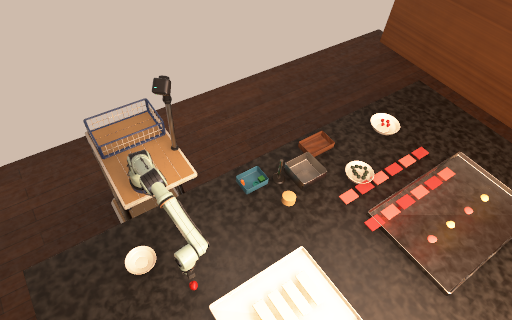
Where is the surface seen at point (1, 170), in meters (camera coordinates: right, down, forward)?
(-2.348, 0.097, 3.300)

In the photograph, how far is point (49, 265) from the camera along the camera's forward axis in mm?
1862

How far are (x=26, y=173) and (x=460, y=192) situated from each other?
358.7 centimetres

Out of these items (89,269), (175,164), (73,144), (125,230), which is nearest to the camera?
(89,269)

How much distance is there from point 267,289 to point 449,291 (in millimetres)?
976

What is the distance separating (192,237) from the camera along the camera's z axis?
1.522 m

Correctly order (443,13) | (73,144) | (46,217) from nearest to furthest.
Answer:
(46,217) < (73,144) < (443,13)

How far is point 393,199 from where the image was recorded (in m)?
2.277

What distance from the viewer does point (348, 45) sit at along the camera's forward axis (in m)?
5.074

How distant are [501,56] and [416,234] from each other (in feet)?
9.757

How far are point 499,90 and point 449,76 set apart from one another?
607mm

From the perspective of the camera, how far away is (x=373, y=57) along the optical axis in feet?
16.141

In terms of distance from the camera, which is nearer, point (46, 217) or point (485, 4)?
point (46, 217)

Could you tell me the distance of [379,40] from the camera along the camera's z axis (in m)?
5.217

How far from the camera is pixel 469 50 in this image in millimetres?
4194

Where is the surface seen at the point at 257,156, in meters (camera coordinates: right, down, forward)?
(0.015, -0.035, 3.619)

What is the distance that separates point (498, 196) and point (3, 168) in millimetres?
4053

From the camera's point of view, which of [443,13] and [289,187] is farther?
[443,13]

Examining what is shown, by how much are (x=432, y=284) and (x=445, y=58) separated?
3.498m

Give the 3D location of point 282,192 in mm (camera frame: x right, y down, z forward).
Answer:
(168, 205, 2262)

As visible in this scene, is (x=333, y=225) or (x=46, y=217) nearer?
(x=333, y=225)

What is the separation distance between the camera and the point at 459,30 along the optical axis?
13.772ft

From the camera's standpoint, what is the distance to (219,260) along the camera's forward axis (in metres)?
1.942
